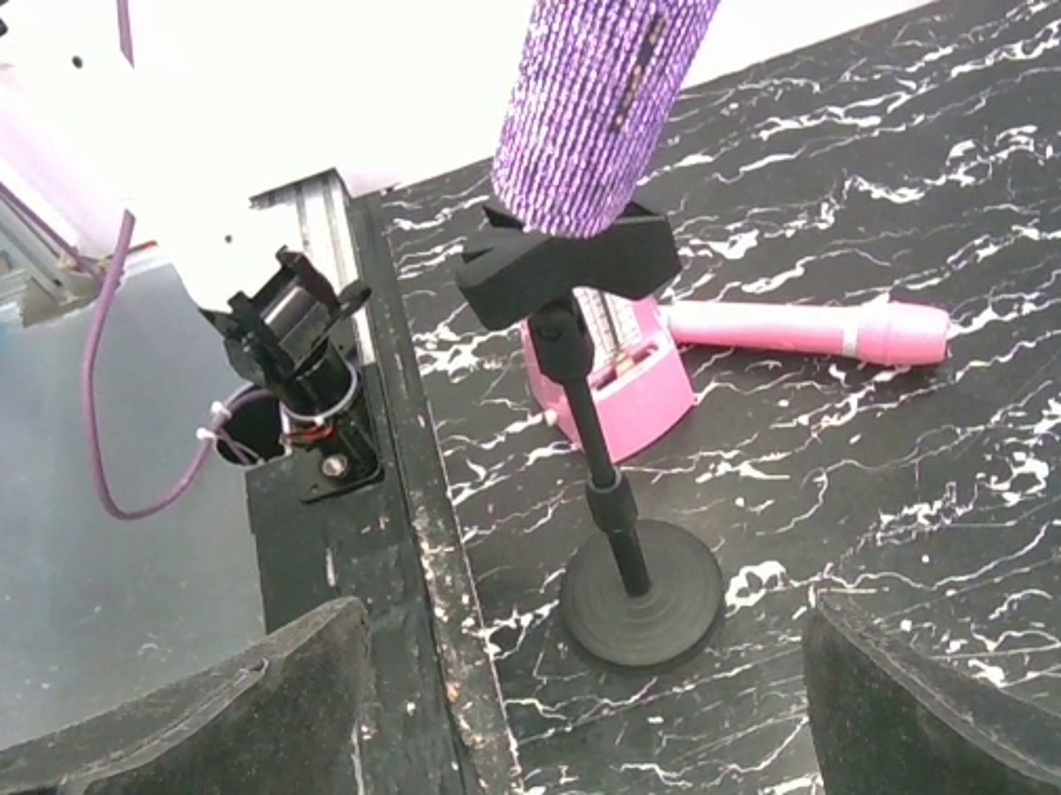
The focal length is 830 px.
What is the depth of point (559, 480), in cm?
61.3
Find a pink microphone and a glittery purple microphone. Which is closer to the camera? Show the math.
Pink microphone: at (889, 333), depth ≈ 58.2 cm
Glittery purple microphone: at (604, 68), depth ≈ 17.8 cm
Comparison: 17.8 < 58.2
Closer: glittery purple microphone
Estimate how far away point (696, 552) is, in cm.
54.6
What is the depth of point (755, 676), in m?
0.51
